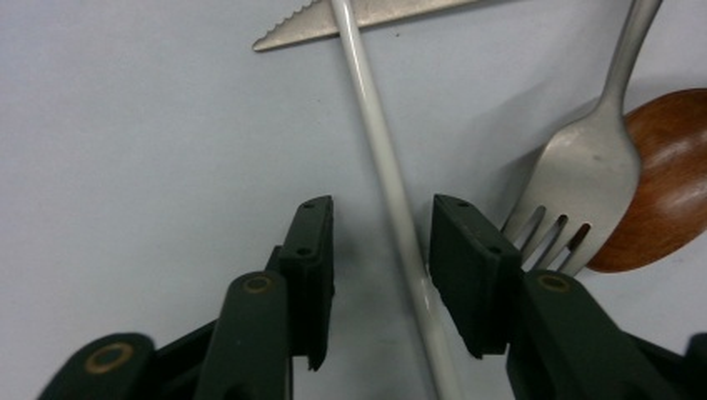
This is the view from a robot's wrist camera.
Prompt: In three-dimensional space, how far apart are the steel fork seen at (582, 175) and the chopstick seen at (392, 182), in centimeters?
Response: Approximately 4.8 centimeters

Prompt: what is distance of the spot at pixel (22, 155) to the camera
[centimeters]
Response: Approximately 10.1 centimeters

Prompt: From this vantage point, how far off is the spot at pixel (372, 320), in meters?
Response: Approximately 0.110 meters

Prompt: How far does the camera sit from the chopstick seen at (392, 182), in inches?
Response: Approximately 4.1 inches

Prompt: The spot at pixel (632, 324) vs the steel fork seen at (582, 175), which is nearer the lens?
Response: The steel fork seen at (582, 175)

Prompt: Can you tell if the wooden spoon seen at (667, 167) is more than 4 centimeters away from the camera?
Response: Yes

